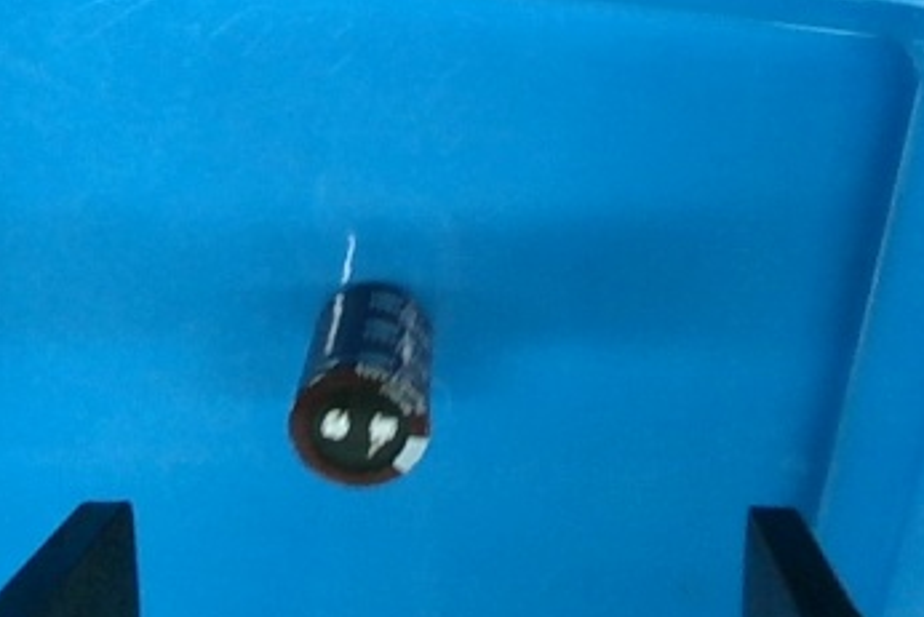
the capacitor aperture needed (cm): 2.9
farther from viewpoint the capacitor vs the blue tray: blue tray
